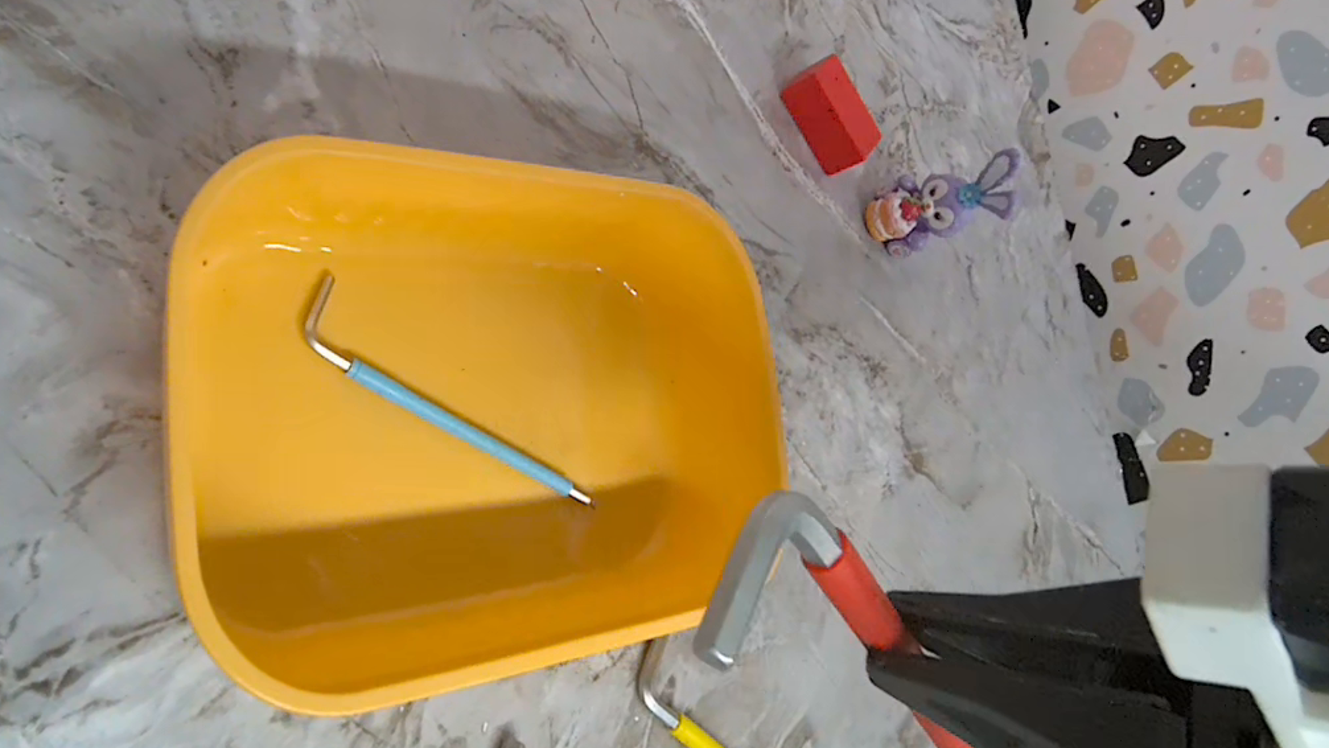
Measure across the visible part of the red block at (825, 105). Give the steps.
Real size ≈ 5.9 cm
Edges: (805, 71), (859, 162)
Size in the image = √((859 - 805)² + (162 - 71)²) = 106 px
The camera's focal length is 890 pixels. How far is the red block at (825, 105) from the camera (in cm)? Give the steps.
Distance from the camera = focal length × real size / size in the image = 890 × 5.9 / 106 = 49.5 cm
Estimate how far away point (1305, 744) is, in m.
0.170
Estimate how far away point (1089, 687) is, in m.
0.224
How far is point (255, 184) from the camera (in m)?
0.274
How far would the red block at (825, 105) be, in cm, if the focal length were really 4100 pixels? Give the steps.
Distance from the camera = focal length × real size / size in the image = 4100 × 5.9 / 106 = 228.2 cm
